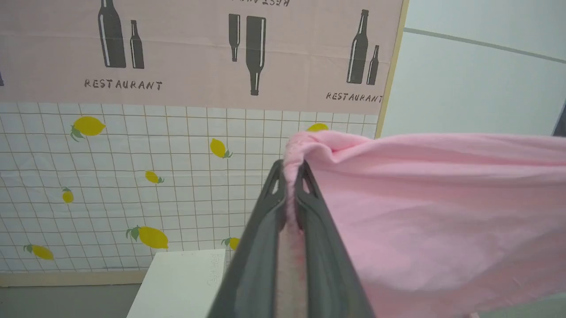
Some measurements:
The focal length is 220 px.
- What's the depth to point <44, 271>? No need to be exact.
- That's 63cm.
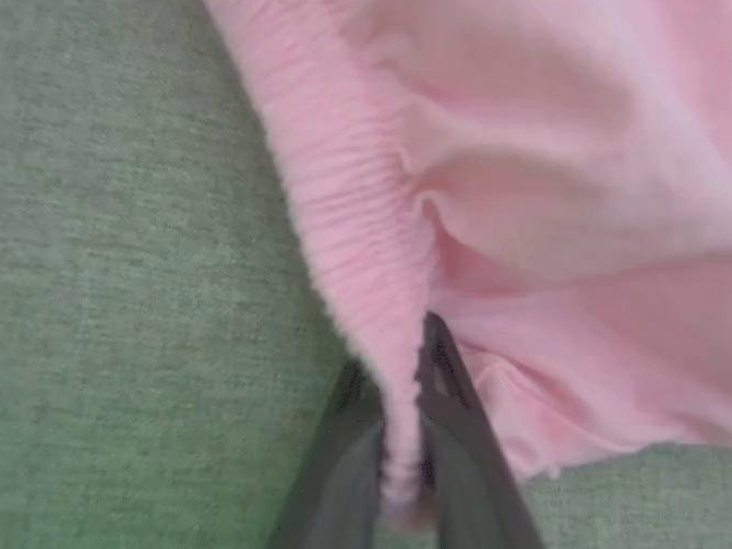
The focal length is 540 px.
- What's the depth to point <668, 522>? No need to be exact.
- That's 10cm.
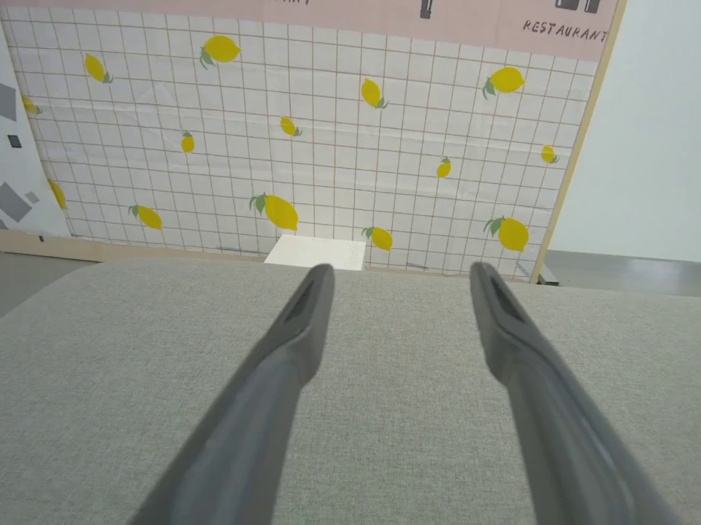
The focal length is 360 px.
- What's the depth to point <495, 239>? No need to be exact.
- That's 87cm.
